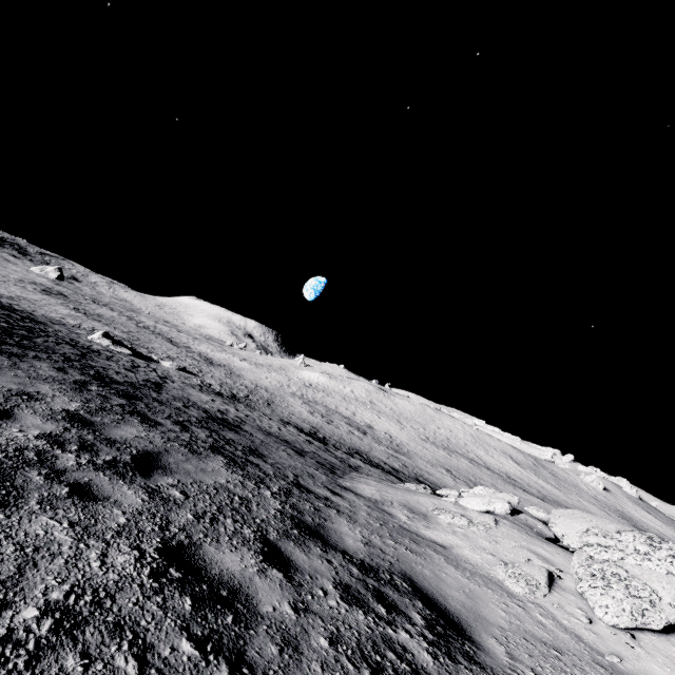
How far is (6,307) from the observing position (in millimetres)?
25656

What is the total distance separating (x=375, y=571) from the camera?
13.5 ft

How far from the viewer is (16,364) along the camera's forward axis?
7.73 metres

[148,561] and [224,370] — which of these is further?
[224,370]

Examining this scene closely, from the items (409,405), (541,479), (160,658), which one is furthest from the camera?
(409,405)

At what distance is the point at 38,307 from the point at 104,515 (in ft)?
159

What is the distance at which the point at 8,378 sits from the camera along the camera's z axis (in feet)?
21.0

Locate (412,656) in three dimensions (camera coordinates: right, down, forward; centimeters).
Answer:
(63, 266, 282)

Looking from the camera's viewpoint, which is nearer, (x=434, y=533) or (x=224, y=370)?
(x=434, y=533)

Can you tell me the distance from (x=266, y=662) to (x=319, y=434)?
3013 cm

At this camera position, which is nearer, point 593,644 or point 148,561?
point 148,561

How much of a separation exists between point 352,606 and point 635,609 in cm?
467

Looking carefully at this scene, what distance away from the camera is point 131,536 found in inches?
114

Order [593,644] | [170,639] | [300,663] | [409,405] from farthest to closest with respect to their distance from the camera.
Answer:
[409,405], [593,644], [300,663], [170,639]

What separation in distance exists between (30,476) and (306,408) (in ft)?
149

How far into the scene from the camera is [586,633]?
4.52 metres

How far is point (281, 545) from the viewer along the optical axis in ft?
12.4

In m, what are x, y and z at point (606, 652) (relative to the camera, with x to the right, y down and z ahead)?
(3.39, 3.96, 4.24)

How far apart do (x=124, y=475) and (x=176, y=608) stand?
232 cm

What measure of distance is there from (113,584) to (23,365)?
8.23 meters

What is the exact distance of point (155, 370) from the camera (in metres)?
25.6

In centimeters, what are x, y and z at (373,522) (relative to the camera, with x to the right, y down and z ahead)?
(66, 335, 611)

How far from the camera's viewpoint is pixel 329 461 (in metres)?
15.2
